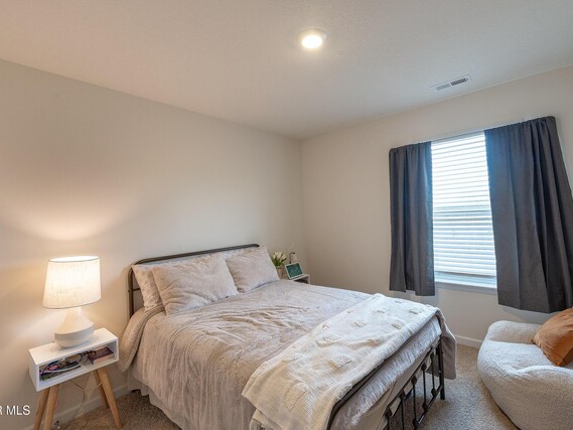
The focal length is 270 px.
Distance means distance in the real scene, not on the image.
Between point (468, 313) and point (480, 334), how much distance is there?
21 centimetres

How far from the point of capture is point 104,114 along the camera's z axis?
7.73ft

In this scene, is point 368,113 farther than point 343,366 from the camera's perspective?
Yes

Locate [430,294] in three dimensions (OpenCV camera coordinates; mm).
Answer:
(1548, 851, 2835)

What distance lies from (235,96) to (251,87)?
246 mm

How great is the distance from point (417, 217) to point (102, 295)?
3071 millimetres

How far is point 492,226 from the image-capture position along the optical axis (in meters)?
2.49

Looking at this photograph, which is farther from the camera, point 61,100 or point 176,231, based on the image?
point 176,231

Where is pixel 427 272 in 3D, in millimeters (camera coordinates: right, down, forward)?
(1520, 616, 2844)

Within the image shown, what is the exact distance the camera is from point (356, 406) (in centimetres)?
114

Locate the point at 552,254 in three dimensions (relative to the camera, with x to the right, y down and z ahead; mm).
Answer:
(2280, 336, 2216)

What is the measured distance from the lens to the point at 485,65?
212 centimetres

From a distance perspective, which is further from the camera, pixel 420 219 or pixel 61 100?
pixel 420 219

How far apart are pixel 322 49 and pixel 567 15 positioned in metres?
1.49

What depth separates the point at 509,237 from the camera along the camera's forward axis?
93.6 inches

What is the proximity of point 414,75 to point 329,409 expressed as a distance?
96.2 inches

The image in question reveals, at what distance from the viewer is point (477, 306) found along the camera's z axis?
2644 millimetres

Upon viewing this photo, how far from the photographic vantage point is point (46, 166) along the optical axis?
2.09 meters

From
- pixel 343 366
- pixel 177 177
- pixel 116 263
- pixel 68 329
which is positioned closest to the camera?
pixel 343 366

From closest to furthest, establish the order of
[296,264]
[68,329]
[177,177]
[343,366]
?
[343,366] → [68,329] → [177,177] → [296,264]

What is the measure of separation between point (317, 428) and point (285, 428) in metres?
0.17

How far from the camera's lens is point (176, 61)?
79.1 inches

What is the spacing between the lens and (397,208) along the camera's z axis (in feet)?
10.0
